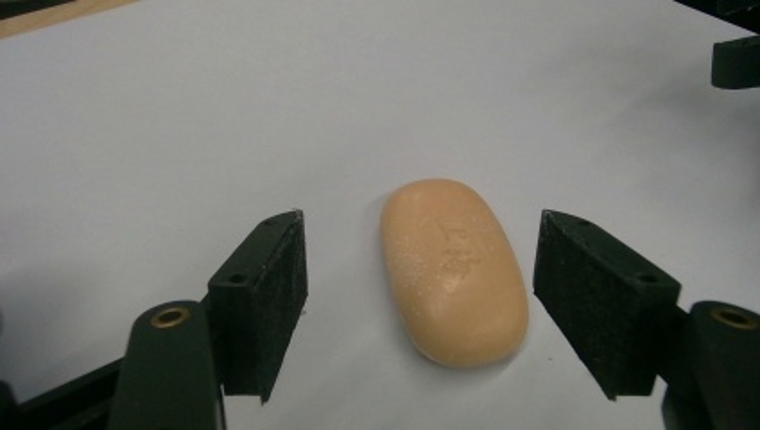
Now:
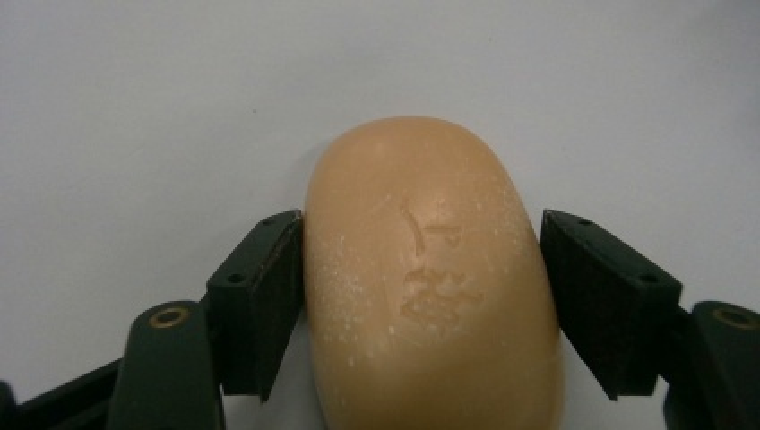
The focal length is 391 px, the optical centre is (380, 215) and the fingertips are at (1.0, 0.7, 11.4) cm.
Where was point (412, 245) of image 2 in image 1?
[443, 239]
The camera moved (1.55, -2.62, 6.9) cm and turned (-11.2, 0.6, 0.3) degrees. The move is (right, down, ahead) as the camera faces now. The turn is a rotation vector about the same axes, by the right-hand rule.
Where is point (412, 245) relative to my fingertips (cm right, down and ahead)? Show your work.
Match in image 1: (443, 239)
Lens distortion: small
Corrected for the turn = (443, 239) rotated by (11.2, -0.6, -0.3) degrees = (439, 162)
Parallax in y = 162 − 245 = -83 px
Pixels from centre = 162 − 215 = -53 px
Depth = (focal length × move down − pixels from centre × move ahead) / parallax = (391 × (-2.62) − (-53) × 6.9) / (-83) = (-1024.42 − (-365.7)) / (-83) = -658.72 / (-83) = 7.9 cm
Right of the camera = (x − centre x) × depth / focal length = (412 − 380) × 7.9 / 391 = 0.6 cm
Down from the camera = (y − centre y) × depth / focal length = (245 − 215) × 7.9 / 391 = 0.6 cm
Offset = (right, down, depth) − fingertips = (0.6, 0.6, 7.9) − (1.0, 0.7, 11.4) = (-0.4, -0.1, -3.5) cm
Between the fingers? maybe
